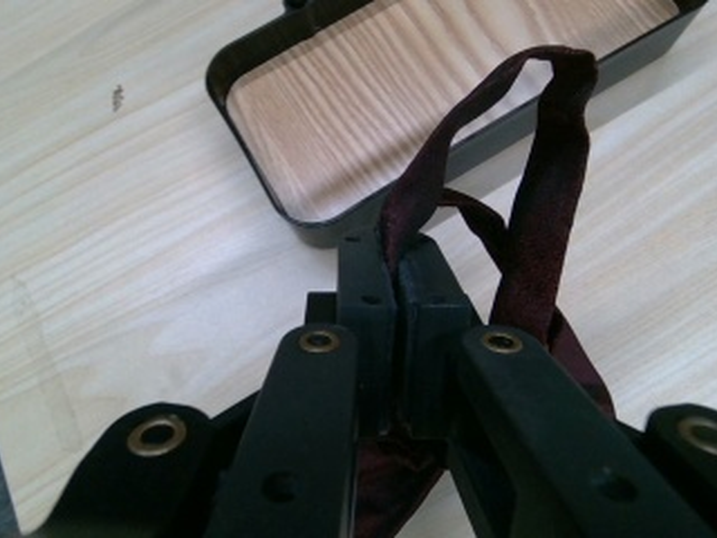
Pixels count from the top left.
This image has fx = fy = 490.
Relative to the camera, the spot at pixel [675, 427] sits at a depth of 6.2 cm.
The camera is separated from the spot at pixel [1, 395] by 20.9 cm.
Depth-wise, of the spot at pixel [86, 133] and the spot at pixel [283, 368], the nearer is the spot at pixel [283, 368].
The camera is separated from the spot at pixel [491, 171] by 21.4 cm.
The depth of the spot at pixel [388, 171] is 20.9 cm.
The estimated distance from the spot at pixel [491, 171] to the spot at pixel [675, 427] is 16.5 cm.
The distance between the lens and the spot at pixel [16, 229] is 23.2 cm.
